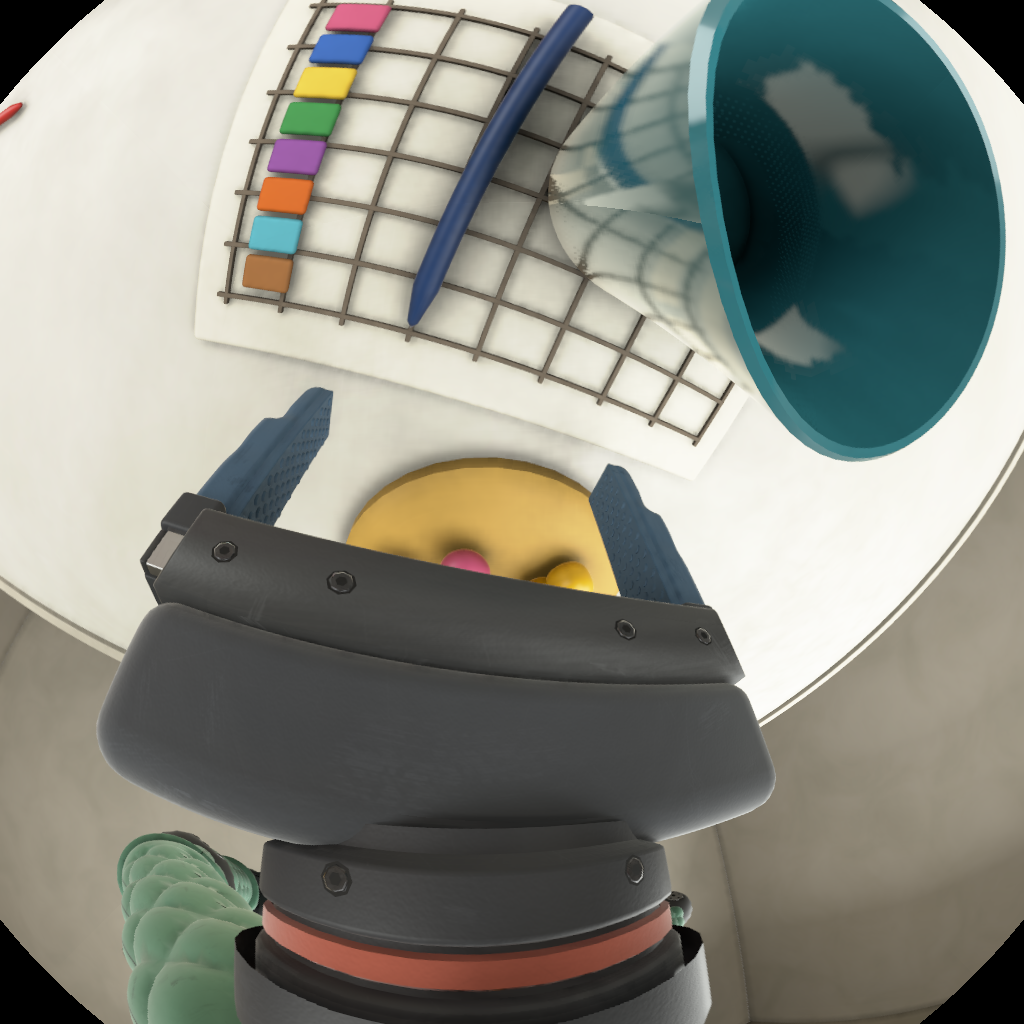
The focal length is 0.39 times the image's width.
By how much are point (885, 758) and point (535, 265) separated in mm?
2262

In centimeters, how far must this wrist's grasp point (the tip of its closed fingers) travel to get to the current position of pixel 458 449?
3.3

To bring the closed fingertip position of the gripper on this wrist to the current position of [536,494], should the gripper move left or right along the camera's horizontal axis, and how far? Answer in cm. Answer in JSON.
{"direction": "right", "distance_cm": 2.8}

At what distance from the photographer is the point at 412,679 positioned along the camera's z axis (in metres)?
0.048

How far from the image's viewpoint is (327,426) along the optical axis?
0.135 m

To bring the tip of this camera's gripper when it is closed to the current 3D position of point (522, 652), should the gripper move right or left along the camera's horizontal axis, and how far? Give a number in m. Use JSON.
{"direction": "right", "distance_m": 0.018}

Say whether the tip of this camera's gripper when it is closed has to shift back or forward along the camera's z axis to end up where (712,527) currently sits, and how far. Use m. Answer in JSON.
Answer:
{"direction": "forward", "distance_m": 0.075}

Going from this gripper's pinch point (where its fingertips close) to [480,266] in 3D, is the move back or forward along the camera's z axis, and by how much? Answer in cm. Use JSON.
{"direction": "back", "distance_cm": 2.4}

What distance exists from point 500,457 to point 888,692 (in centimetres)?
215.7

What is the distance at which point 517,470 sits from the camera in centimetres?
18.0

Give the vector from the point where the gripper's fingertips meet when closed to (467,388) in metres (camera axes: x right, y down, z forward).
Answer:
(-0.002, -0.026, 0.007)

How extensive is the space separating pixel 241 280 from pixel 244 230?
2.2 cm

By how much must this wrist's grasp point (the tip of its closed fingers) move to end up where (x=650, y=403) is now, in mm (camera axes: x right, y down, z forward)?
(78, -23, 15)

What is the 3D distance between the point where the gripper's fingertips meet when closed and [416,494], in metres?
0.044

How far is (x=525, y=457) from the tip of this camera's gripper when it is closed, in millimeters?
43

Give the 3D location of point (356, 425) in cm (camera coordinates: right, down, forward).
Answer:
(-7.2, -4.0, 16.9)

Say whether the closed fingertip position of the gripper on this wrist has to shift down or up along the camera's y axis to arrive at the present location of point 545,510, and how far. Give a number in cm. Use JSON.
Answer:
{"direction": "down", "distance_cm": 2.4}

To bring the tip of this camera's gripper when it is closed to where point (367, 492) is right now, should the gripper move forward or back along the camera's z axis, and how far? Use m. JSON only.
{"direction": "forward", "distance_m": 0.043}

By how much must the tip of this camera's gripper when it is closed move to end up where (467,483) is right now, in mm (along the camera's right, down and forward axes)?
(-4, 12, 28)

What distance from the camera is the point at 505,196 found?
0.109 m
